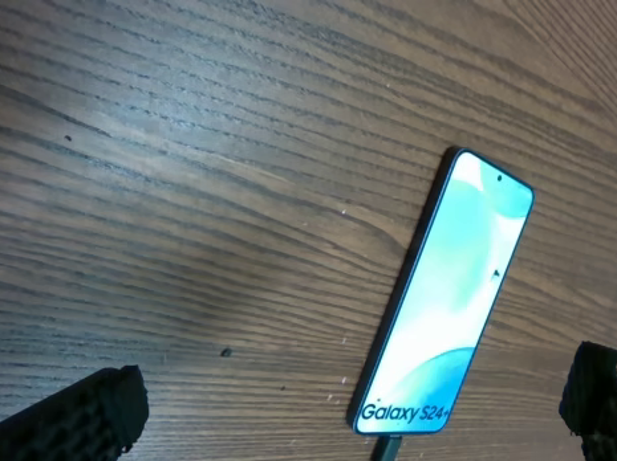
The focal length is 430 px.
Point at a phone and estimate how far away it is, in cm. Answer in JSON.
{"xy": [477, 209], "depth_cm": 22.8}
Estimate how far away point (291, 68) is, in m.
0.162
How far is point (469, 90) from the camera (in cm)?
21.5
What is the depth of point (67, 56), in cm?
12.4
